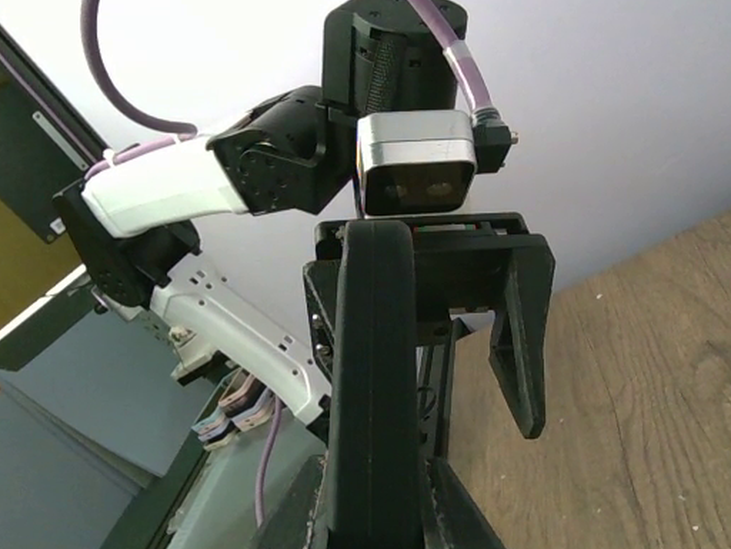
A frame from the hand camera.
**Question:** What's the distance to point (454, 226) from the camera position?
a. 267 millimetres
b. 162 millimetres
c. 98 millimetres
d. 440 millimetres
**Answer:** a

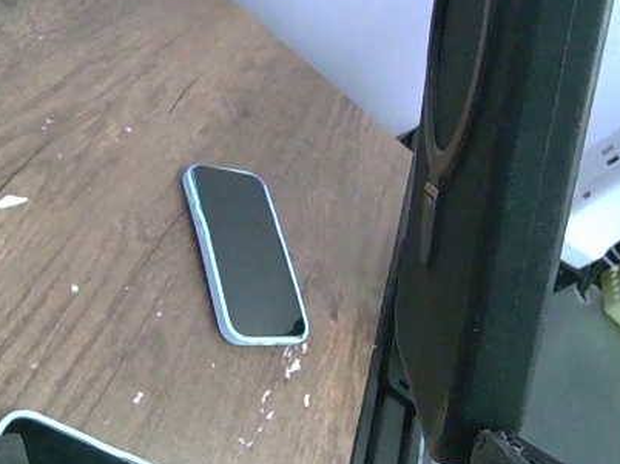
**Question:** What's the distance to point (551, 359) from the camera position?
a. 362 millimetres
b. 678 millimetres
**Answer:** b

